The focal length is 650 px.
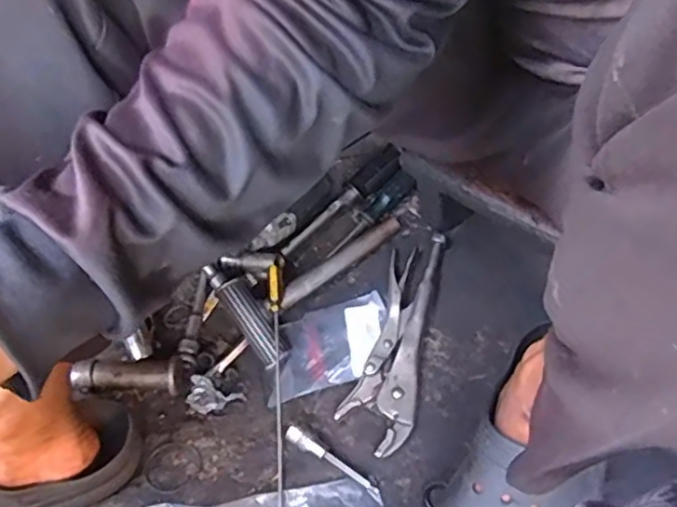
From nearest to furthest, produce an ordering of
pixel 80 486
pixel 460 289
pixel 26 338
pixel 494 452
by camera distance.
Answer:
pixel 26 338 → pixel 494 452 → pixel 80 486 → pixel 460 289

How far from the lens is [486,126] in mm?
510

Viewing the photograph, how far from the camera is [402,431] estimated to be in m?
0.58

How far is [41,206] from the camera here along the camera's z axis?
0.771ft

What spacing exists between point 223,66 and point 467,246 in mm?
480

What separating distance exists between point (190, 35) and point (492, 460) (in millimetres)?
379

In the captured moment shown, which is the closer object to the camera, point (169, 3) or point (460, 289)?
point (169, 3)

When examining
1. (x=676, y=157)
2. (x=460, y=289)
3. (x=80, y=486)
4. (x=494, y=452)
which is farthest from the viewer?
(x=460, y=289)

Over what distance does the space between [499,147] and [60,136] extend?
318mm

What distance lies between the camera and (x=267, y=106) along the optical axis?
0.29 meters

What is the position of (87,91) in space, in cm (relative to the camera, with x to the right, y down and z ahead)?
(-15.6, -10.1, 40.3)

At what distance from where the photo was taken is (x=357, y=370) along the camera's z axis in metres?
0.65

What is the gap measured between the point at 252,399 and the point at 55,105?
35.3 centimetres

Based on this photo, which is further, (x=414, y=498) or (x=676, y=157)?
(x=414, y=498)

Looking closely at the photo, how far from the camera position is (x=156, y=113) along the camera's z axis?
0.893 feet

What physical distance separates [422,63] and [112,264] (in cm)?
19.4

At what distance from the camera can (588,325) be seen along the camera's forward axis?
0.24 metres

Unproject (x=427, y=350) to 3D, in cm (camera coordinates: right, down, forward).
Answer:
(8.9, 9.7, 64.8)

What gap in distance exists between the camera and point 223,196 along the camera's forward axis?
0.922ft

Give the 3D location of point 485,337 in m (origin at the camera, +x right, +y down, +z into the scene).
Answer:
(0.146, 0.083, 0.643)

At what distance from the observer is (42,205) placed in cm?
23.6

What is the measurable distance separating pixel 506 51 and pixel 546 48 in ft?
0.15
